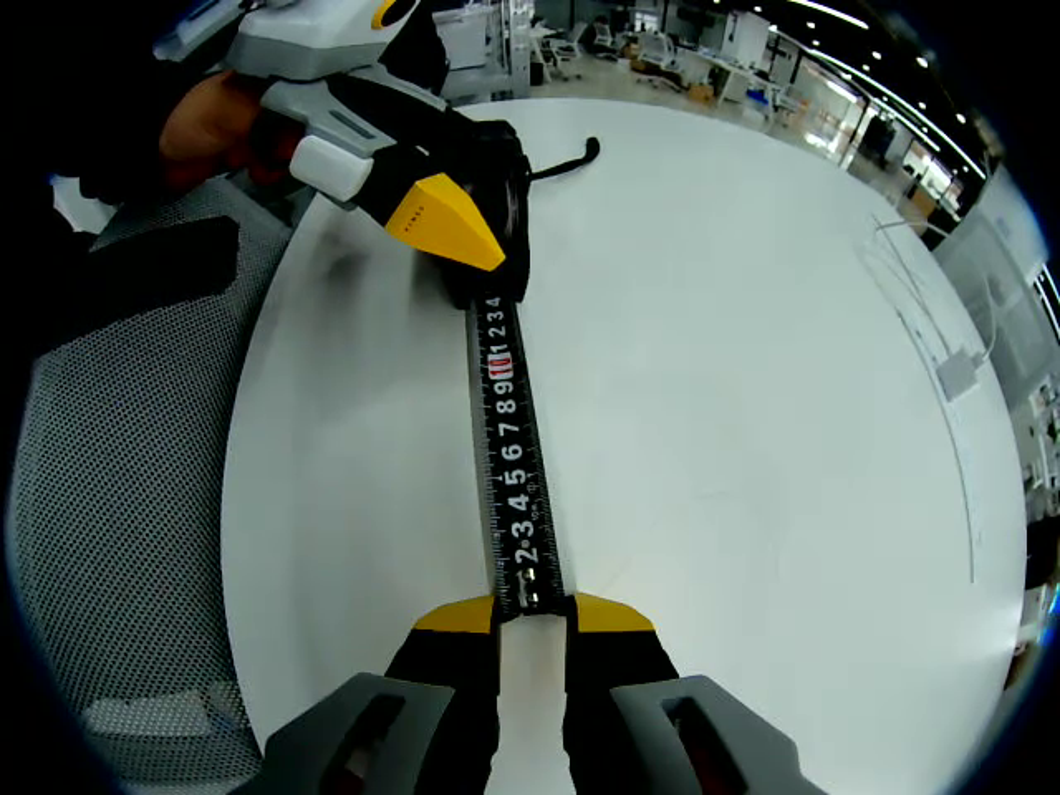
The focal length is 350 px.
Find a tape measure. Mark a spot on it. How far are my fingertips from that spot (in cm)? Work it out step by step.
Where the fingertips would meet: pixel (544, 581), depth ≈ 12.5 cm
Tape measure: pixel (527, 580), depth ≈ 10.8 cm
Ahead = object depth − fingertip depth = 10.8 − 12.5 = -1.7 cm
Right of the fingertips ≈ -0.6 cm
Down from the fingertips ≈ -0.9 cm
Straight-line distance = √(ahead² + right² + down²) = √((-1.7)² + (-0.6)² + (-0.9)²) = 2.0 cm
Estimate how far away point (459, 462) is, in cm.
14.9
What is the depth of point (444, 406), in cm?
16.0
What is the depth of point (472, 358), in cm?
16.1
